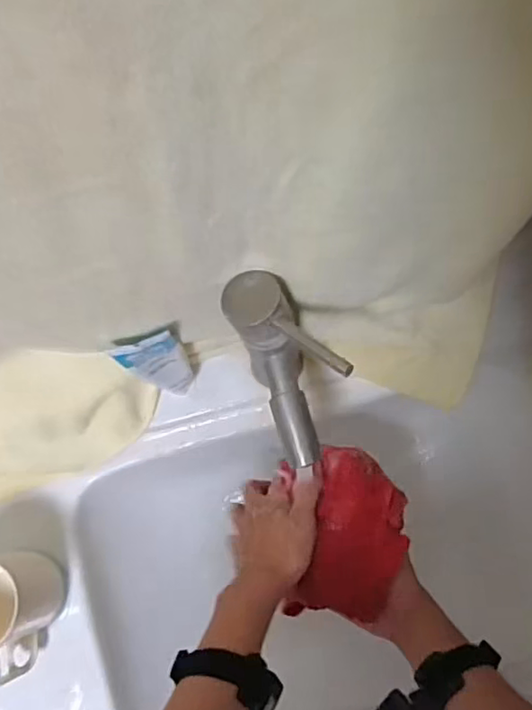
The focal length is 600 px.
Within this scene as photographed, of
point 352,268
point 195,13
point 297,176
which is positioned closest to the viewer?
point 195,13

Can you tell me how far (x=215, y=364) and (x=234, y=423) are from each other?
0.201 ft

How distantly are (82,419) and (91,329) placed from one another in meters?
0.173

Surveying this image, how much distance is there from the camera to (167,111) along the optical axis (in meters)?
0.258

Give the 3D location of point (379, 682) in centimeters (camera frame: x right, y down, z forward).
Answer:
(11.8, 34.2, 57.8)

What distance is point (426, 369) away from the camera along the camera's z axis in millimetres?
617

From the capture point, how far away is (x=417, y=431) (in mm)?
626

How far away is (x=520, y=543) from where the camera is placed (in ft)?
1.790

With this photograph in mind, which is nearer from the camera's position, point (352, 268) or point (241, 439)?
point (352, 268)

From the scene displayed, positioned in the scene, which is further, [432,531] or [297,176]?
[432,531]

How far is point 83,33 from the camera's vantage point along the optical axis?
0.213 metres

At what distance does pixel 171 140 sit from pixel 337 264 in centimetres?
18.9

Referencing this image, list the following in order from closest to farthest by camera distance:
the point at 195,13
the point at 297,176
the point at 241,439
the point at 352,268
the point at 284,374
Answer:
1. the point at 195,13
2. the point at 297,176
3. the point at 352,268
4. the point at 284,374
5. the point at 241,439

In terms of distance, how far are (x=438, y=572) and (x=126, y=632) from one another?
1.061 feet

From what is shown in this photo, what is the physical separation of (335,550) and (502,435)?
0.214 meters

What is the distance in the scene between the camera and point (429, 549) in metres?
0.597

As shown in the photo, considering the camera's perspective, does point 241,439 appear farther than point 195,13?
Yes

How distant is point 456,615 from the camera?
1.822ft

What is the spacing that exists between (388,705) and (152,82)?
0.460 metres

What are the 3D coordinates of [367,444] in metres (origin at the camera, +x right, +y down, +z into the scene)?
(0.111, 0.100, 0.646)

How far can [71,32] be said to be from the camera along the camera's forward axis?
0.211 m

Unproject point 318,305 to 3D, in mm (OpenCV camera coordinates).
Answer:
(44, -36, 496)

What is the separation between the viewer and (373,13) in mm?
231
